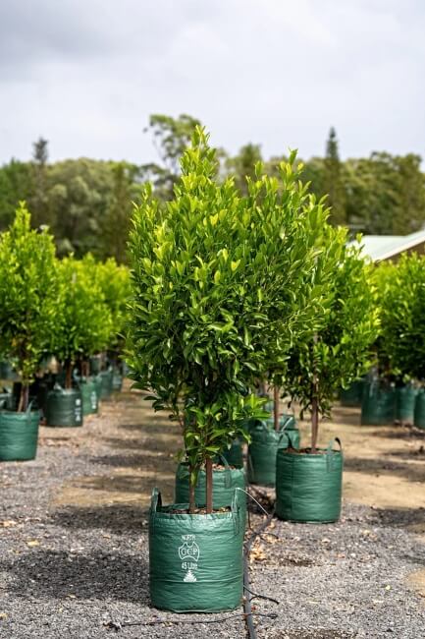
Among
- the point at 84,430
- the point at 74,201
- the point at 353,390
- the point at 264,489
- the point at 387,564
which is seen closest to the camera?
the point at 387,564

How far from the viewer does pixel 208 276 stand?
681 centimetres

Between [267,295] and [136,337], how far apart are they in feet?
3.48

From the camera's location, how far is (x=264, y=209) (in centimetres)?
714

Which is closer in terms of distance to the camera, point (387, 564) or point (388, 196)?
point (387, 564)

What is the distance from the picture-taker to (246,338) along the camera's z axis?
6.80m

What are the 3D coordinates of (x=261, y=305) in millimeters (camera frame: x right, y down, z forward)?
(374, -108, 6980)

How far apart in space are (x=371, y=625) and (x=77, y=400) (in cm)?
1142

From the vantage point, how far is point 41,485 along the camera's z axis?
1174 cm

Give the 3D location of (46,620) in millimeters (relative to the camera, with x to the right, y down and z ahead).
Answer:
(-1165, 2113, 6434)

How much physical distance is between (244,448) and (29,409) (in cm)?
415

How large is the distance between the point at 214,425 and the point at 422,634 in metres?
2.11

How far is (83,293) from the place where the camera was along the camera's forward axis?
1819 cm

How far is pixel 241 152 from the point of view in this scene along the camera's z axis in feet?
228

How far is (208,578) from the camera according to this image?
22.0 ft

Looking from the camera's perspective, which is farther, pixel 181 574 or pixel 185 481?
pixel 185 481

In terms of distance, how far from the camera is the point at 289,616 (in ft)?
22.1

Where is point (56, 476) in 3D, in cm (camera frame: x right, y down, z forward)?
(-212, 213, 1244)

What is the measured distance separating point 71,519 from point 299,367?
3050mm

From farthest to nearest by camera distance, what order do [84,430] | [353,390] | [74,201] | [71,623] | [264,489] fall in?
[74,201] > [353,390] > [84,430] > [264,489] > [71,623]

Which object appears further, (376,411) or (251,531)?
(376,411)

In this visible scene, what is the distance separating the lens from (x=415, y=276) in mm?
17422

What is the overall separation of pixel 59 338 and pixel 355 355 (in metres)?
8.51
